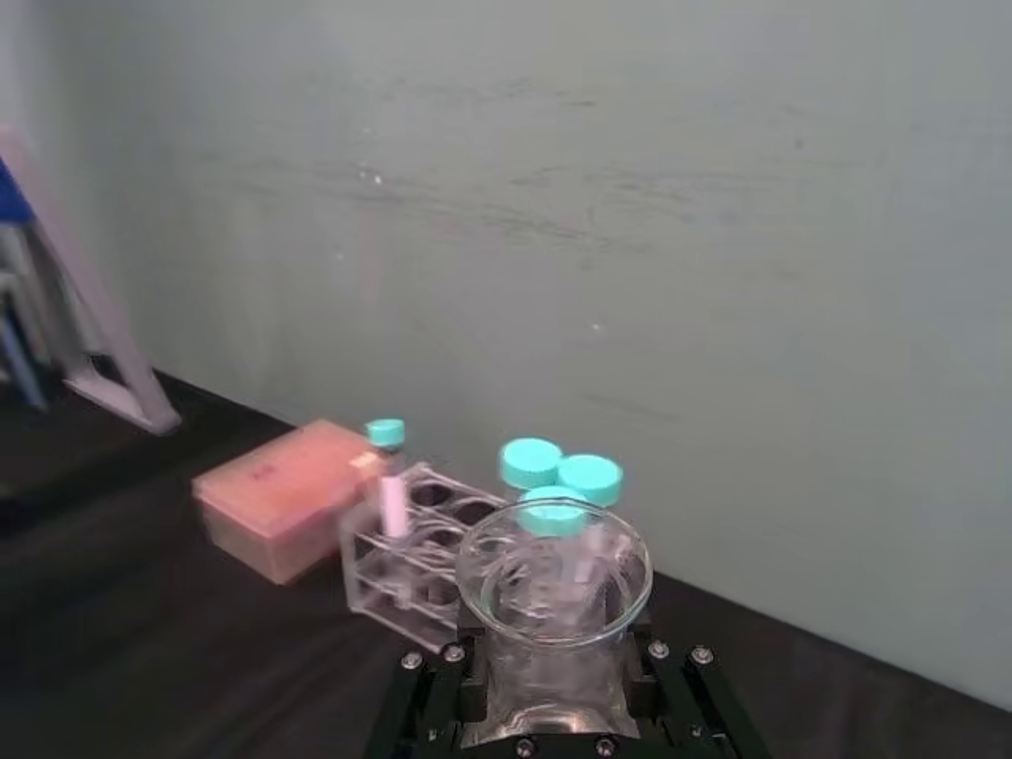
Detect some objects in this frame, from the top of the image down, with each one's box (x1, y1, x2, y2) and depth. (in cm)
1. tube with teal cap: [365, 419, 414, 609]; 36.4 cm
2. pink plastic box: [194, 421, 378, 583]; 41.3 cm
3. tube with teal cap: [500, 438, 563, 503]; 34.0 cm
4. tube with teal cap: [558, 454, 625, 585]; 32.5 cm
5. clear plastic tube rack: [340, 463, 506, 651]; 38.4 cm

